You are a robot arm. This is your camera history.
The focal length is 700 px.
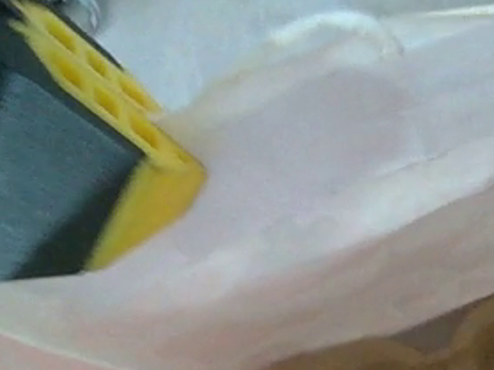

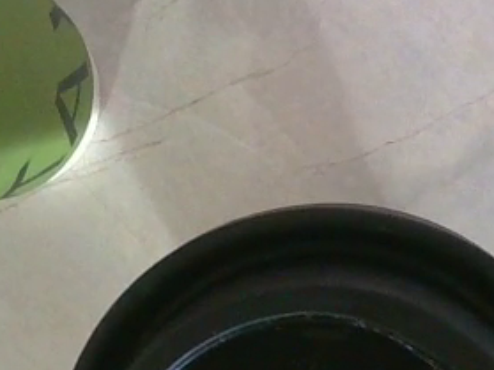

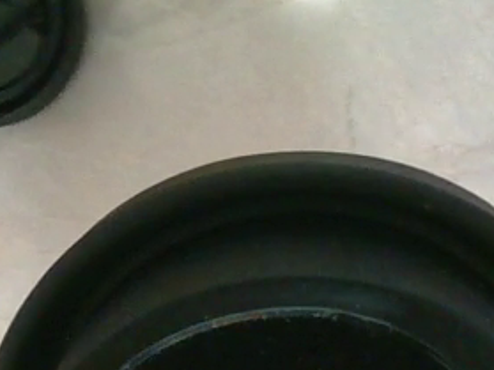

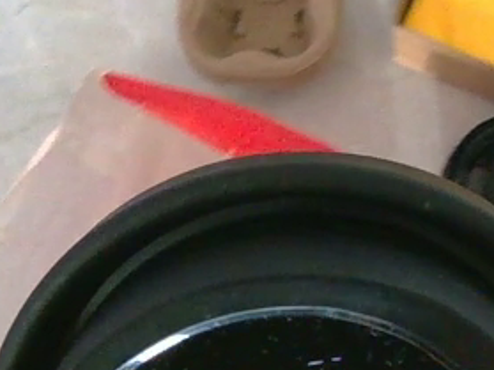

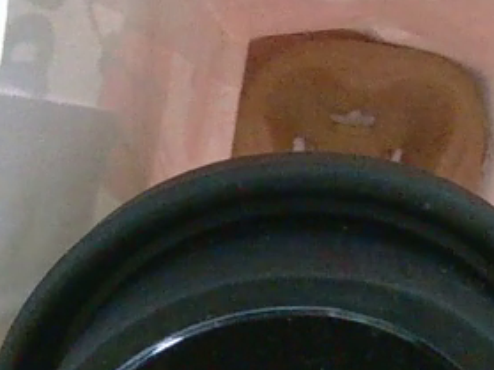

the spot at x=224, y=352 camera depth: 3 inches
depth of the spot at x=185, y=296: 3 inches
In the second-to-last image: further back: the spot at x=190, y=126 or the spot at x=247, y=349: the spot at x=190, y=126
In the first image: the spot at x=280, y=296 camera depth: 10 inches
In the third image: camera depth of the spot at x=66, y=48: 11 inches
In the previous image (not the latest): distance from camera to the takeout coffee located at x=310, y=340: 3 inches
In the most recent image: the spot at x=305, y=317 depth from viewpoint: 3 inches
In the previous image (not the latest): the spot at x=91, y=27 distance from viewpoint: 22 inches
